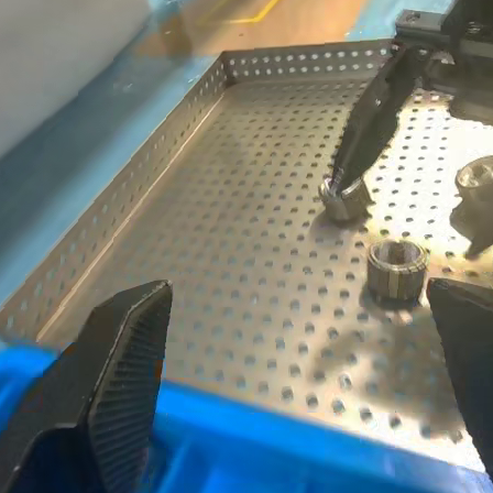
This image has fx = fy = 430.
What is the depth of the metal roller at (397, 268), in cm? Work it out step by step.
True size ≈ 3.6 cm
Edges: (397, 241), (397, 298)
Apparent size = 298 − 241 = 57 px
Distance from the camera = focal length × true size ÷ apparent size = 430 × 3.6 ÷ 57 = 27.2 cm
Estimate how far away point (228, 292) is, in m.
0.31
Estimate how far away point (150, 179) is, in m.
0.42
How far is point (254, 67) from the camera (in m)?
0.48
